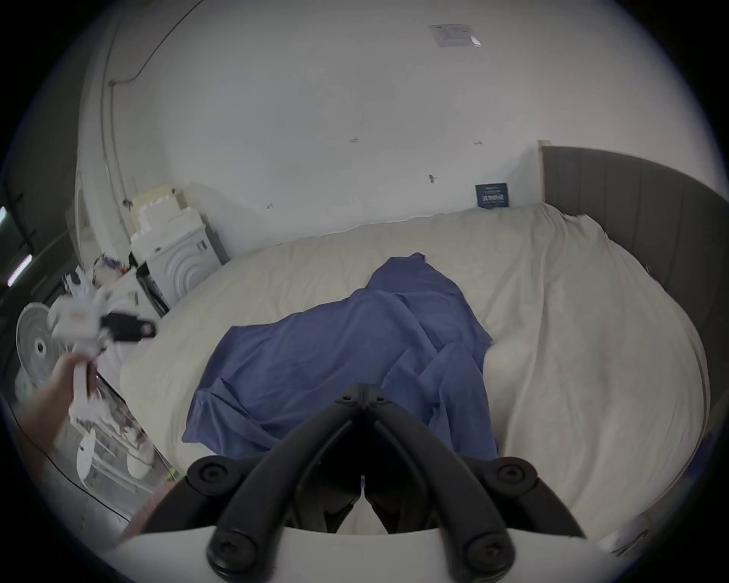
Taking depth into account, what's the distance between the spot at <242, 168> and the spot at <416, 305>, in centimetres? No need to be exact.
Roughly 142 centimetres.

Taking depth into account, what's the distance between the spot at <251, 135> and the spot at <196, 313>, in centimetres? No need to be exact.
Roughly 109 centimetres.

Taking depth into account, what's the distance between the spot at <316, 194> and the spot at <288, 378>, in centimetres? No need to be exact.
Roughly 108 centimetres.

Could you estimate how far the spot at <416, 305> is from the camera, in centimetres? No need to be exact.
It's about 42 centimetres away.

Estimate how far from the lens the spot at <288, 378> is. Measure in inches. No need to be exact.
I'd say 14 inches.

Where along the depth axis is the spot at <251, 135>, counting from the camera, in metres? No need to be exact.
I'd say 0.98 metres.

